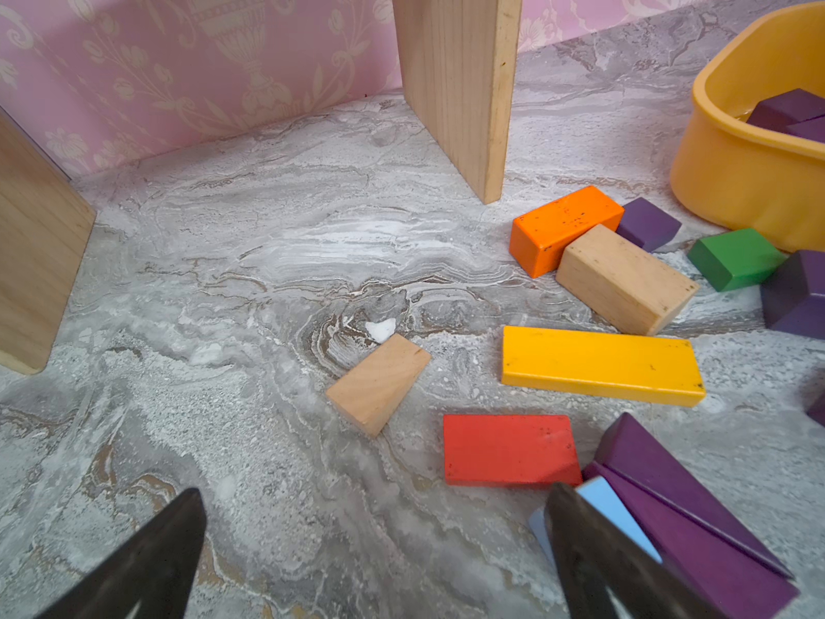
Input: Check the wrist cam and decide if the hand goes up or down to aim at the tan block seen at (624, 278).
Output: up
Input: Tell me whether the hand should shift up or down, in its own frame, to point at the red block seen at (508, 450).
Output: down
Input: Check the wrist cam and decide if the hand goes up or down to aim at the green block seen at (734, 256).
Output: up
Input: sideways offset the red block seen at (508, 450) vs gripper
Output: 0.063 m right
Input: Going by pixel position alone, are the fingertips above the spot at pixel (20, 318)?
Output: no
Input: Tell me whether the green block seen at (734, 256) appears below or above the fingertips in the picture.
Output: above
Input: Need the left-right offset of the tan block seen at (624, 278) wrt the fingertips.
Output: 0.134 m right
